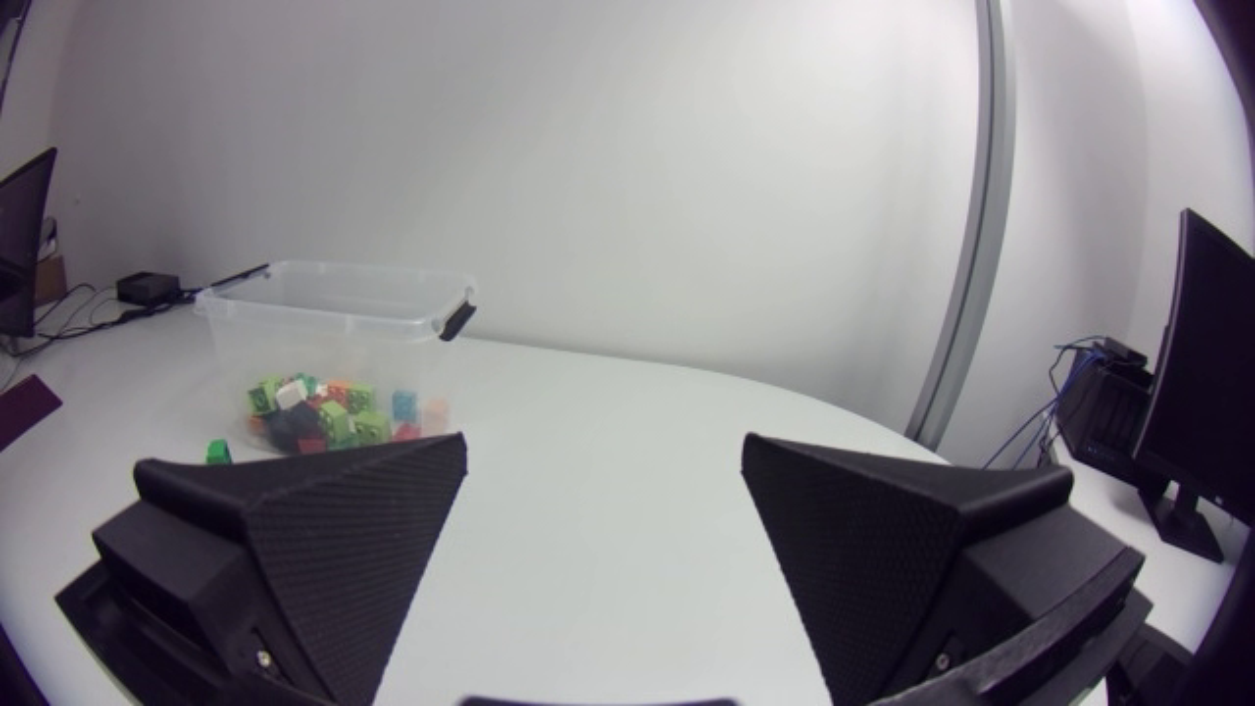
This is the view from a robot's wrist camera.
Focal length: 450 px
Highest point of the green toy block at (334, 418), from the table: 78 mm
